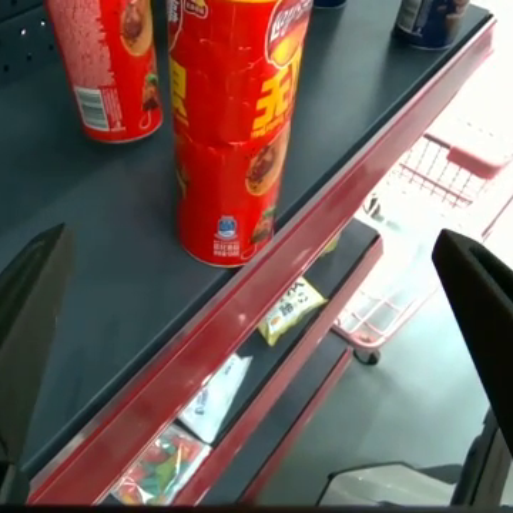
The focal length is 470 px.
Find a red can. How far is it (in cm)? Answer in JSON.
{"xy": [103, 27], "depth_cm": 28.7}
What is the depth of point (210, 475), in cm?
63.6
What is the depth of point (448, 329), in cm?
139.8
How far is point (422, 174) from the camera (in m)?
0.810
